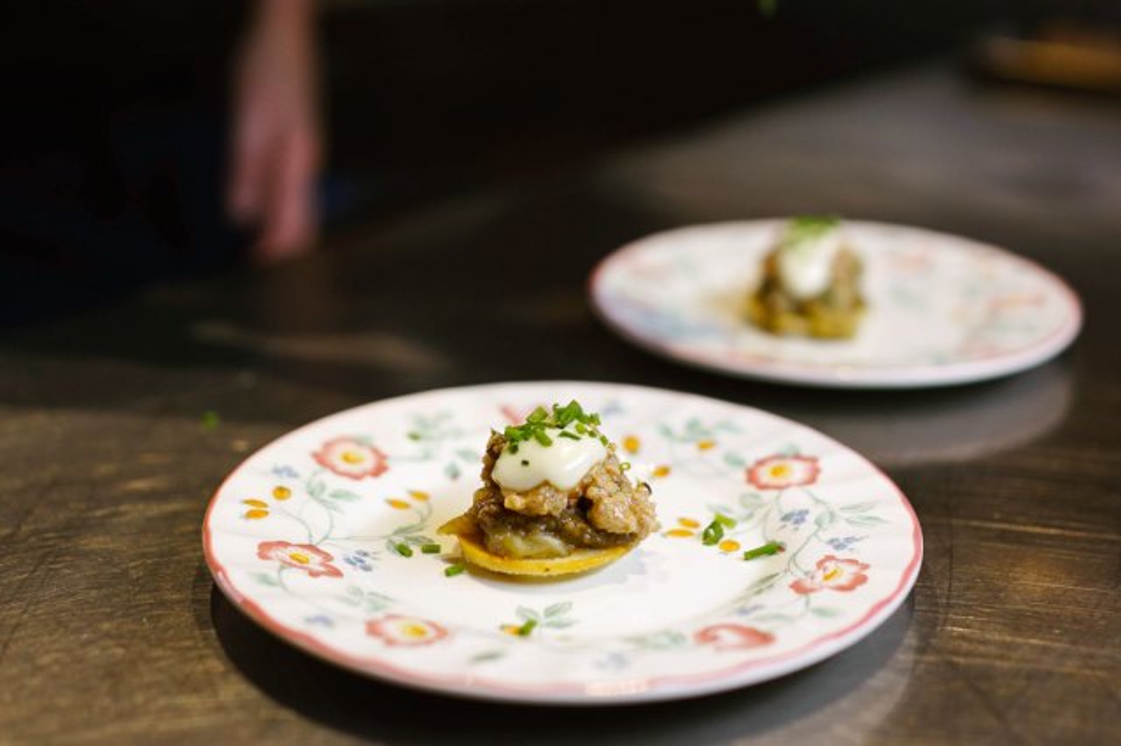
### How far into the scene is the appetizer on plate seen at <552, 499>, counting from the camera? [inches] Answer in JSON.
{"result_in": 22.0}

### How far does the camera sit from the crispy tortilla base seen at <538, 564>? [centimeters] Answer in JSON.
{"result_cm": 54.9}

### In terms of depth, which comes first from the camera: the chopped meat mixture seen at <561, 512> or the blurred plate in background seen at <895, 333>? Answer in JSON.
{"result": "chopped meat mixture"}

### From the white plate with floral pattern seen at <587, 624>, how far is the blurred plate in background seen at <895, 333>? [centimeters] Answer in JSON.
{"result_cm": 27.3}

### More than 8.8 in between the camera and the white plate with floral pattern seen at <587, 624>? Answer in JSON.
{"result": true}

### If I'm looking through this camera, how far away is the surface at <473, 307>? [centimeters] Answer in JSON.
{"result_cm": 78.7}

